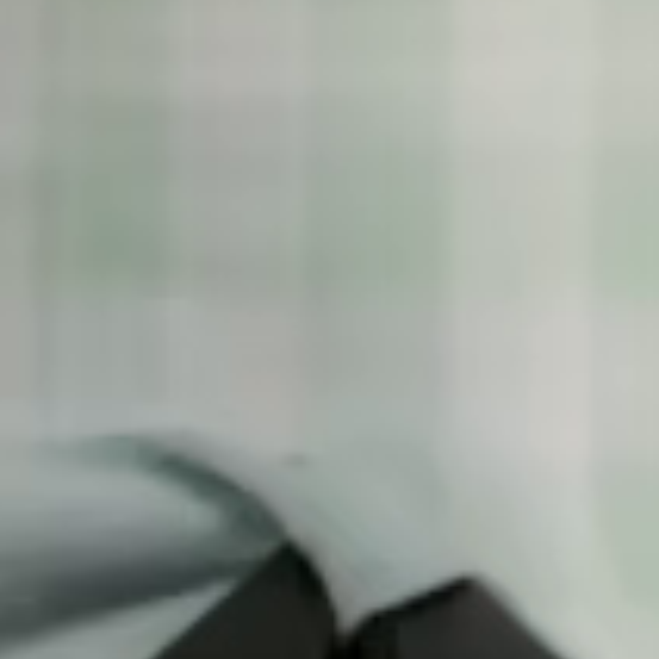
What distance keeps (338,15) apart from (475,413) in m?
0.117

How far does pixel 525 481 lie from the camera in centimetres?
38.7

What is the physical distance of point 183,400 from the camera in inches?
15.81

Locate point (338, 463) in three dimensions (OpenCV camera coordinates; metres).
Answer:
(0.003, 0.037, 0.395)

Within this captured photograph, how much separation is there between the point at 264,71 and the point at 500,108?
6.7cm

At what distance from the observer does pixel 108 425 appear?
40.5 cm

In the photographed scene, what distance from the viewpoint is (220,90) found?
0.401 meters

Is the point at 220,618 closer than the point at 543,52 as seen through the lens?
Yes

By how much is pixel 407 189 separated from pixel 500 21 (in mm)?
53

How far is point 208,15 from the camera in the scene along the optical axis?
0.402 metres

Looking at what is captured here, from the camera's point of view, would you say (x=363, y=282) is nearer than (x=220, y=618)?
No

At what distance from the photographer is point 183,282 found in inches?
15.82

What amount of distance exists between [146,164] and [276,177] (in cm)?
3.8

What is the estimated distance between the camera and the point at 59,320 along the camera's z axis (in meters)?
0.407

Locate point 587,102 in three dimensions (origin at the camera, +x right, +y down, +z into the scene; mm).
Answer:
(70, -62, 386)

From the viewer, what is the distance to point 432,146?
1.288ft

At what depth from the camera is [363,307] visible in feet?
1.294

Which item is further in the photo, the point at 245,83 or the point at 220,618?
the point at 245,83

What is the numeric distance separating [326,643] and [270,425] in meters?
0.229

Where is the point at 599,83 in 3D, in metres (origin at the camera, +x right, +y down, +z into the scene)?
(0.074, -0.067, 0.386)

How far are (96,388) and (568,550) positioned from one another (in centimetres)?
13.9
